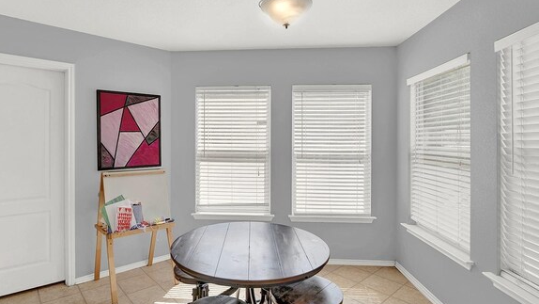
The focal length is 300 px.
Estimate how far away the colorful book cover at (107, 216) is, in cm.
279.9
